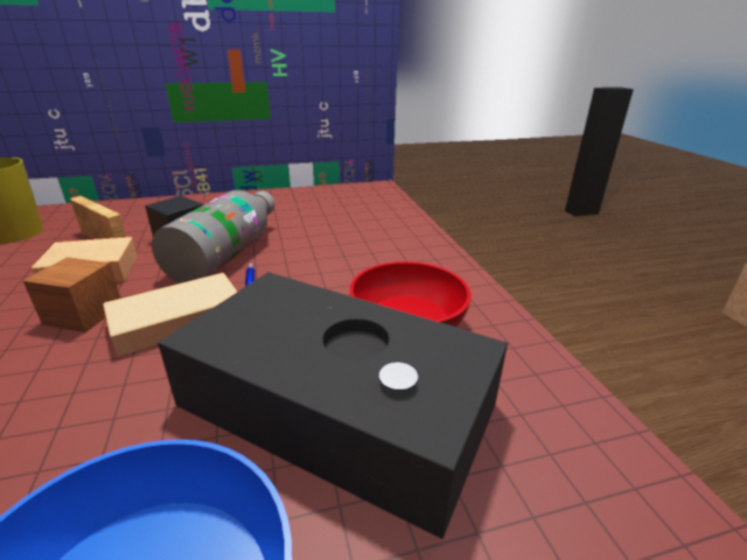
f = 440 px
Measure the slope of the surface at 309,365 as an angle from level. Roughly 0°.
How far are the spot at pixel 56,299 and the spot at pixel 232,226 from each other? Roughly 16.2 cm.
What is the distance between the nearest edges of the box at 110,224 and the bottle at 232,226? Roughly 8.0 cm.
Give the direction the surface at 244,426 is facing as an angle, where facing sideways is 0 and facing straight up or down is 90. Roughly 0°.
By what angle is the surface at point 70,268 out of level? Roughly 0°.
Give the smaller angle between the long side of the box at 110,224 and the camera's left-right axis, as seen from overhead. Roughly 37°.
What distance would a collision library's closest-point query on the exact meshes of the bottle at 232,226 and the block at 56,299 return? Roughly 4.7 cm.
